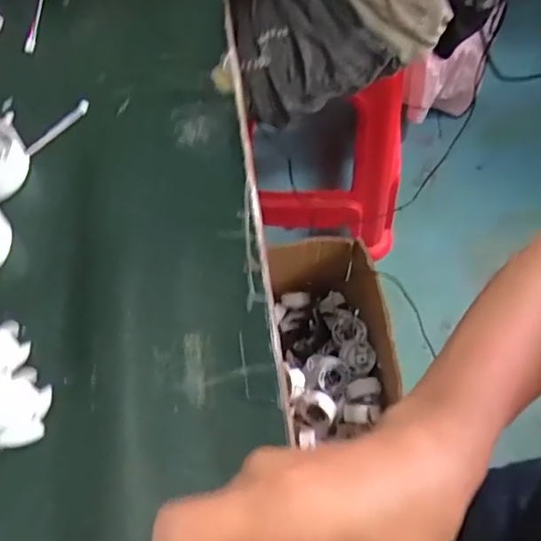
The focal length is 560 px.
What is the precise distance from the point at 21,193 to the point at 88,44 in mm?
180

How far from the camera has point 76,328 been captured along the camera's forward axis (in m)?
0.330

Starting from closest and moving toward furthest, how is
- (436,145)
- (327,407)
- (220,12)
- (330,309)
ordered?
(220,12), (327,407), (330,309), (436,145)

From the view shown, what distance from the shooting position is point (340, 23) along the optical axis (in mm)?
740

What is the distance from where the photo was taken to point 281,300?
100.7 cm

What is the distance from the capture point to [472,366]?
28.0 cm

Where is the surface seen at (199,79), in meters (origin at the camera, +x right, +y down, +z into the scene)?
(-0.054, -0.142, 0.425)

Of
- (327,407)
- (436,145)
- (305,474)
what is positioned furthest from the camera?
(436,145)

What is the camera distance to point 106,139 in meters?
0.441

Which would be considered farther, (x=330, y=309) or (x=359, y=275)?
(x=330, y=309)

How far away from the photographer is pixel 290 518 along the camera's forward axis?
18.5 centimetres

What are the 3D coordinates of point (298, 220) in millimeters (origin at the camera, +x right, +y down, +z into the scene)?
(51, -94, 1081)

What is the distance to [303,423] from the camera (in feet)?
2.853

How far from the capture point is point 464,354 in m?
0.295

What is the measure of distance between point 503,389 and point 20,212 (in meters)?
0.317

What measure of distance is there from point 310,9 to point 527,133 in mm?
785

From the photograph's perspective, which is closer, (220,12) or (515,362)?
(515,362)

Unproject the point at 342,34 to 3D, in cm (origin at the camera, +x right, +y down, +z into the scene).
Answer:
(8.9, -30.1, 74.9)

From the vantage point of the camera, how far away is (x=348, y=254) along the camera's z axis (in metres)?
0.947

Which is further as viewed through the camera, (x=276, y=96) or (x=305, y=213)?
(x=305, y=213)

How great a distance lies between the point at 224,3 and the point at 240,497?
414mm

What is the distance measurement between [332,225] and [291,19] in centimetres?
43.2

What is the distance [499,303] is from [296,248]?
597mm
